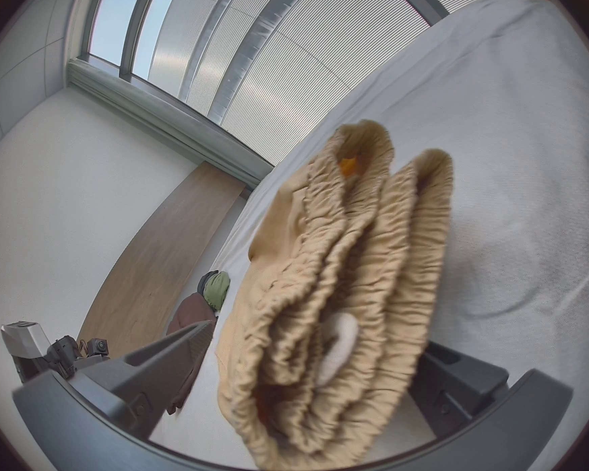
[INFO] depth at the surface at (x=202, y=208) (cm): 105
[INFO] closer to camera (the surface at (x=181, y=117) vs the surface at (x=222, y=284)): surface at (x=222, y=284)
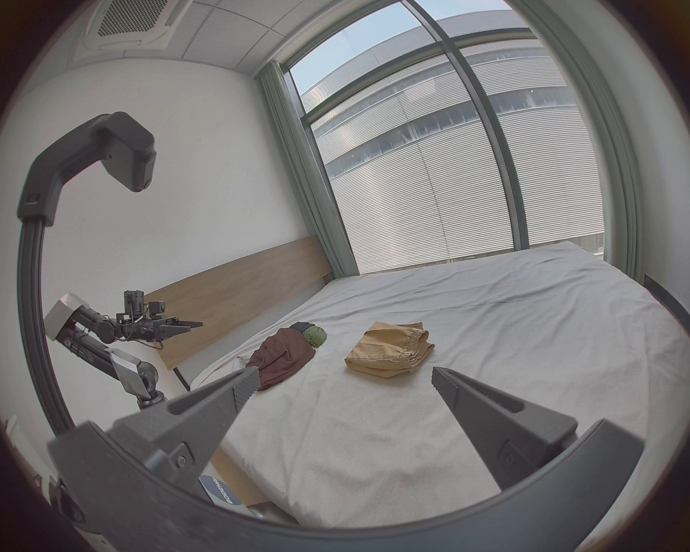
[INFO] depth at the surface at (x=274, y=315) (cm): 126
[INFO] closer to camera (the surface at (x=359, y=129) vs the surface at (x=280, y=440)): surface at (x=280, y=440)
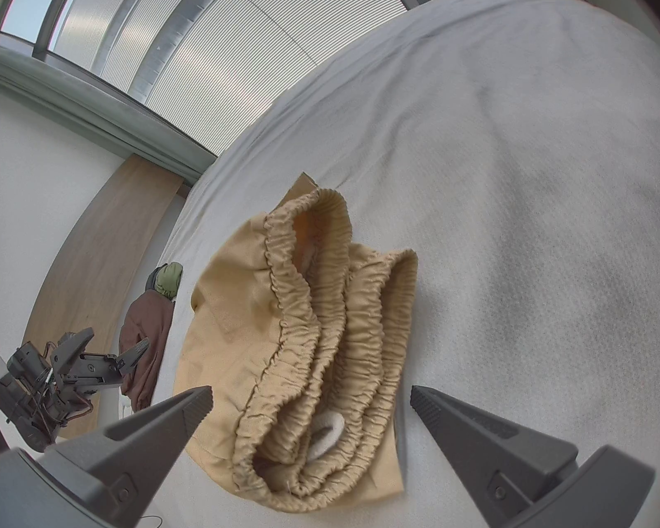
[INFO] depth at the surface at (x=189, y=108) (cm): 91
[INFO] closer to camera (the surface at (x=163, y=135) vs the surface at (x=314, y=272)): surface at (x=314, y=272)
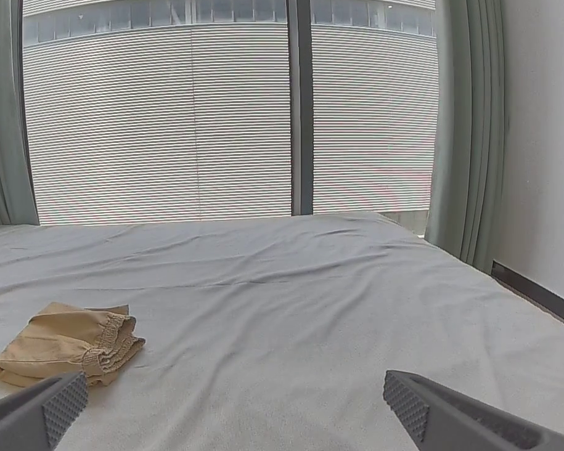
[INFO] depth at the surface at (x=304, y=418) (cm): 42
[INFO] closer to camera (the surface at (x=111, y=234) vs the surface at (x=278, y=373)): surface at (x=278, y=373)
